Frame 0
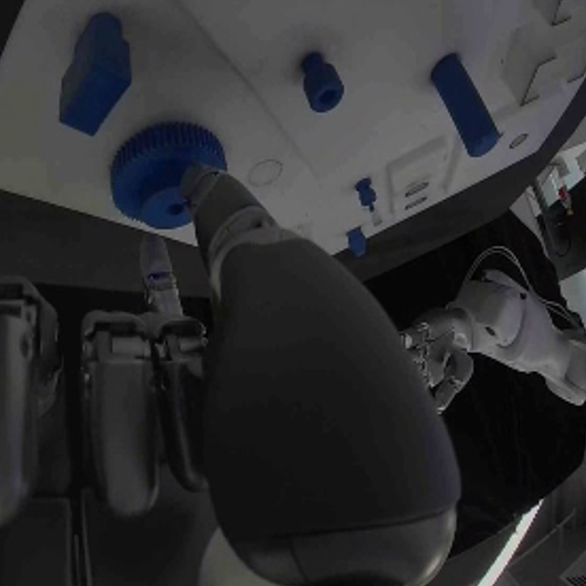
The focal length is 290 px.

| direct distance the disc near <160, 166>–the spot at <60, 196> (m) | 0.061 |
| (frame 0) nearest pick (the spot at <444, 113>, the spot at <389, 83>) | spot at <389, 83> |
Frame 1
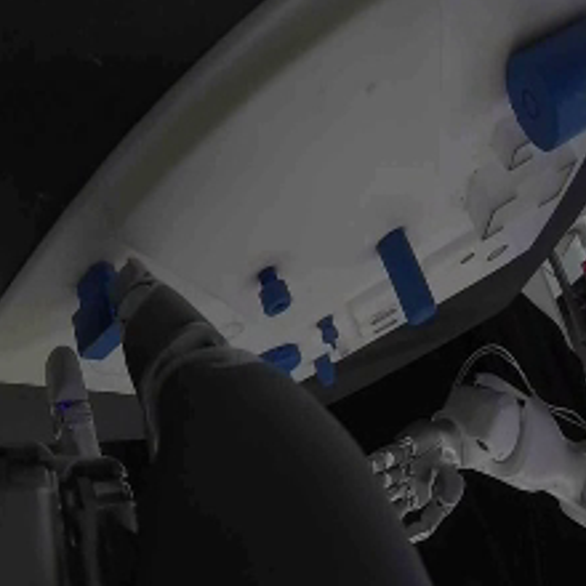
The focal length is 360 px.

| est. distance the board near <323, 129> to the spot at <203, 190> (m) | 0.042 |
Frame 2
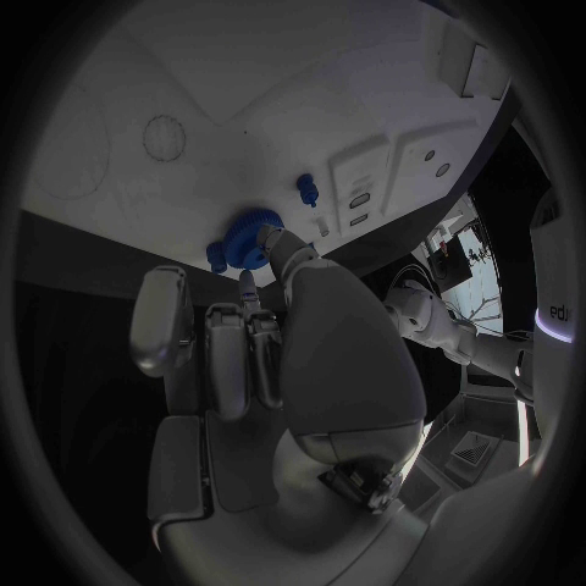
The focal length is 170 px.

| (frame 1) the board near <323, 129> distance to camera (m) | 0.118 |
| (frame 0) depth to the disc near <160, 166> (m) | 0.111 |
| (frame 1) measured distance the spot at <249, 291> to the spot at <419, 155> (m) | 0.092 |
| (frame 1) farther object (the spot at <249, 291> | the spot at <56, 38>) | spot at <249, 291> |
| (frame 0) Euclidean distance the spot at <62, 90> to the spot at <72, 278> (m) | 0.195 |
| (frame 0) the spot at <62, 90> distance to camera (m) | 0.058 |
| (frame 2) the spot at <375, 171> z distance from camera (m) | 0.118 |
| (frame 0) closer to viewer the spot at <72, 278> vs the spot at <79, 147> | spot at <79, 147> |
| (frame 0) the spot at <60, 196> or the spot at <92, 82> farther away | spot at <60, 196> |
